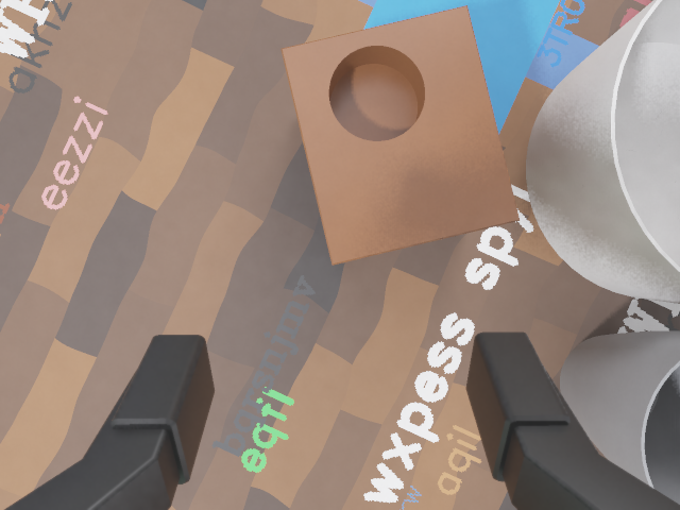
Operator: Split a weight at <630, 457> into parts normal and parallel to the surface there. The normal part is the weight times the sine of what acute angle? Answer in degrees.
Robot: 3
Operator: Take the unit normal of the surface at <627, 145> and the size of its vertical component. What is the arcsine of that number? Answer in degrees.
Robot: 90
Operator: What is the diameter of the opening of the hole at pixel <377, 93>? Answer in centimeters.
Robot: 3
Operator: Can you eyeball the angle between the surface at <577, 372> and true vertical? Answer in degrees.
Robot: 10
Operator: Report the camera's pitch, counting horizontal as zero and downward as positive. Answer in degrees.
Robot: 89
